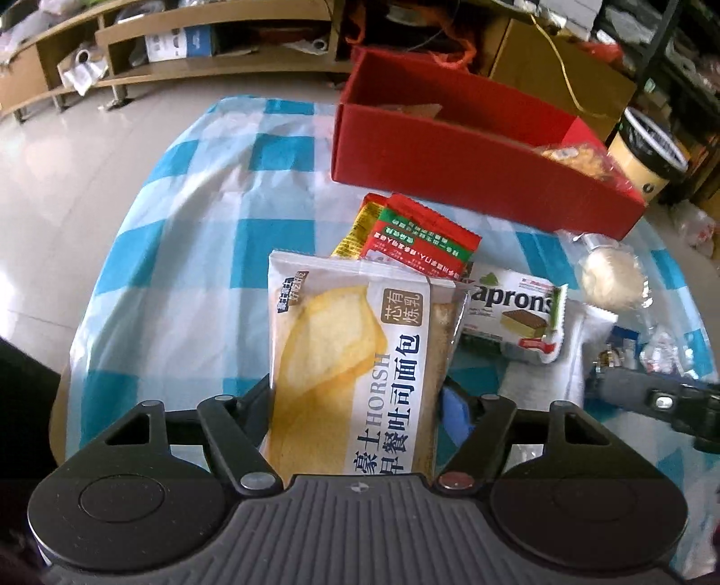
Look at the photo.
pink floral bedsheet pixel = Can't see any pink floral bedsheet.
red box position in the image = [450, 167]
